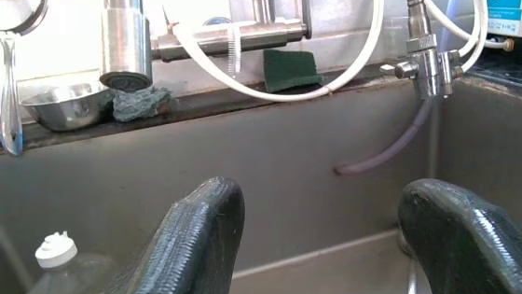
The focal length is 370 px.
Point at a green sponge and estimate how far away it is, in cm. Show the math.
Position in the image: (290, 69)
Edges: (264, 71), (317, 71)
Size in pixels = 317 - 264 = 53 px
Actual size ≈ 6.2 cm
Distance = focal length · actual size / size in pixels = 370 · 6.2 / 53 = 43.3 cm
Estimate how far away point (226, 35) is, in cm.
37.8
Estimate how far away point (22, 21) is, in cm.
34.8
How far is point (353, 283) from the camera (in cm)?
45.3
